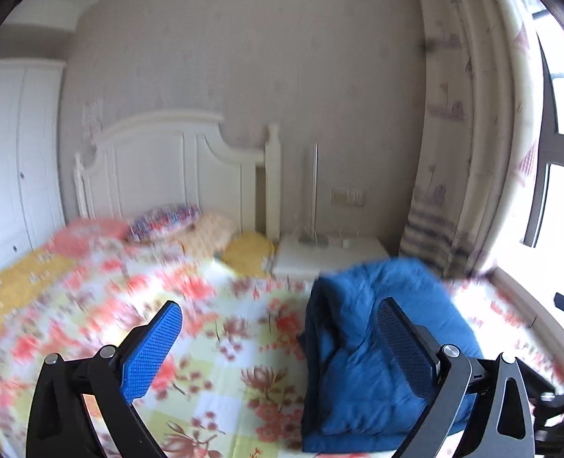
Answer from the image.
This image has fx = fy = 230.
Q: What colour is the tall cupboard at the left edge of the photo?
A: The tall cupboard is white.
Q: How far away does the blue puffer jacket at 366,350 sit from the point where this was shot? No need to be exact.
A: Looking through the camera, the blue puffer jacket at 366,350 is about 233mm away.
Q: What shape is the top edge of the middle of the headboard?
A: Curved, like an arch
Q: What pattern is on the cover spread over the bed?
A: The bed cover has a floral pattern.
